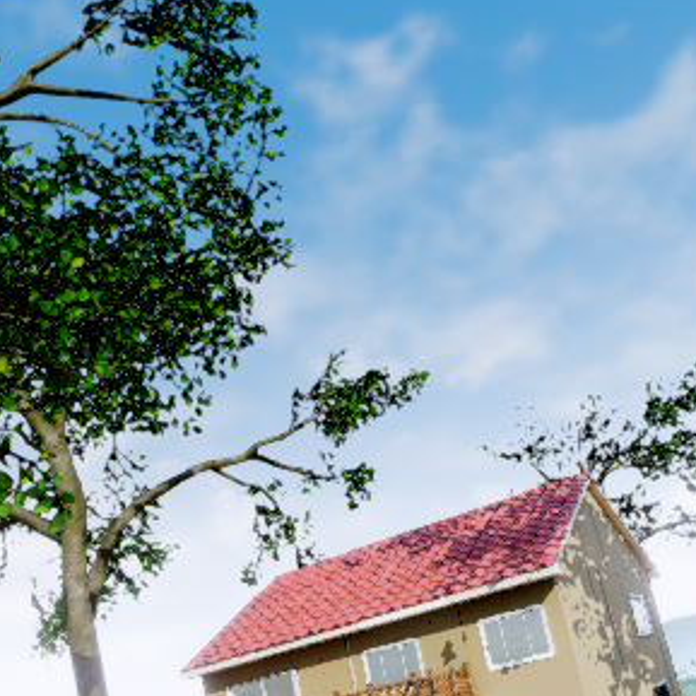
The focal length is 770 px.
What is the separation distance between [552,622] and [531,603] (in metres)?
0.79

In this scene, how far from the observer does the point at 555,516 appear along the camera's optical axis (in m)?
21.9

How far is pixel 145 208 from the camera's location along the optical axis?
40.2 ft

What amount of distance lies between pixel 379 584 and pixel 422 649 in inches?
122

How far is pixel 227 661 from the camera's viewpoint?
79.1 ft

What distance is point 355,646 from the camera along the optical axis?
22214 millimetres

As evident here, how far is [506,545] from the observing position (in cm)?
2132

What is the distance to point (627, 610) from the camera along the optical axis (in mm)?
23331

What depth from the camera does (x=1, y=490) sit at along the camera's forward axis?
6414mm

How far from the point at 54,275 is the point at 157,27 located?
8103 millimetres

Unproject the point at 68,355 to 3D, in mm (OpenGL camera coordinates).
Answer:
(-4209, -276, -12857)

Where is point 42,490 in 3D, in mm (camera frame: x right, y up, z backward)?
(-2303, -1164, -6239)

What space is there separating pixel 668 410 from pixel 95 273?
36.2 meters

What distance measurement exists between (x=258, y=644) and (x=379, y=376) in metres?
19.2

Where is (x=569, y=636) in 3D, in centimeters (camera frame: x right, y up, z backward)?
(577, -757, -1852)

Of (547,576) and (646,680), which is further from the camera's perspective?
(646,680)

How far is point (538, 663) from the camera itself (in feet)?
61.7

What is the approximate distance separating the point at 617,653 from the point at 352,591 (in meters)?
8.53

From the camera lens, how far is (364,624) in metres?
21.5
